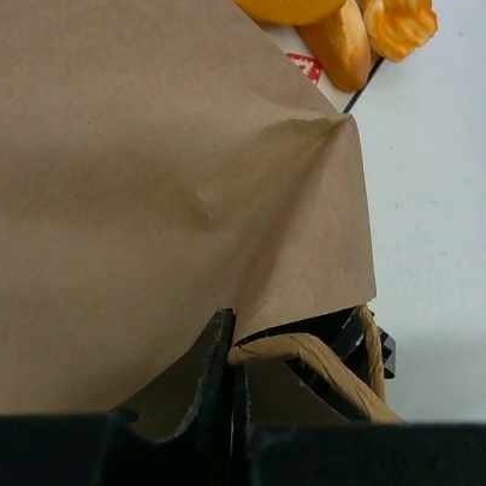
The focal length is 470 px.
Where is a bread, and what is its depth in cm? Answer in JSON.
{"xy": [337, 40], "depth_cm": 44.0}
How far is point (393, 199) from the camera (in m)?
0.491
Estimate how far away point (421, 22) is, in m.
0.455
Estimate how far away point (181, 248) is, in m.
0.352
